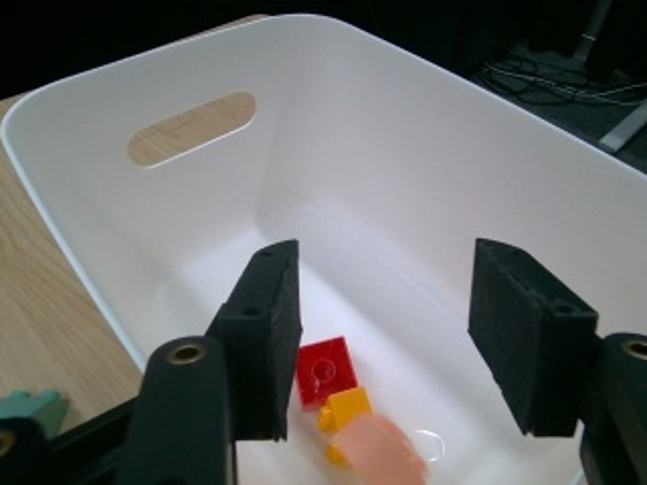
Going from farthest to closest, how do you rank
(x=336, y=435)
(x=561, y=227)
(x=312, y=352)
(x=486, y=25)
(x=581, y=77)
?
(x=581, y=77), (x=486, y=25), (x=312, y=352), (x=336, y=435), (x=561, y=227)

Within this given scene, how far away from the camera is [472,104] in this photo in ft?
0.68

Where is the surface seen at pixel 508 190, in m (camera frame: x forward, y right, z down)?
(0.215, 0.093, -0.026)

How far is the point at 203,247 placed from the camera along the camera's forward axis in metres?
0.32

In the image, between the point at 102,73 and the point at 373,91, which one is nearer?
the point at 102,73

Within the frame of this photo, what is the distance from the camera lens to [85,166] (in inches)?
8.93

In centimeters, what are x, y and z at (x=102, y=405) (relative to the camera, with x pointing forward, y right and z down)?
(25.6, -12.5, 9.3)

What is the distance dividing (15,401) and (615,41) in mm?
2173

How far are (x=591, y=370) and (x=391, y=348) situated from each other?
0.21m

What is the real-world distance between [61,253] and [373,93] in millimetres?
249

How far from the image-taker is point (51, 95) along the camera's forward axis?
0.20m

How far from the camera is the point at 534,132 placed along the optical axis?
19.0 centimetres

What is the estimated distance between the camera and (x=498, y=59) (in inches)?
73.52

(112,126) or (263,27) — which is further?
(263,27)

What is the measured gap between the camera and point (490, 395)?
25.5cm

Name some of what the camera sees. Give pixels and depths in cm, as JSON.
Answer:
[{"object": "red brick", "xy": [326, 368], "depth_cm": 24.2}, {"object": "pale pink block", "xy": [381, 451], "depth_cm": 21.6}, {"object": "yellow brick", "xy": [344, 411], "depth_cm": 22.3}]

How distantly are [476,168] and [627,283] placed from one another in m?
0.09

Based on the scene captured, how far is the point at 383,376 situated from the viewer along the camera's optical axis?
10.38 inches
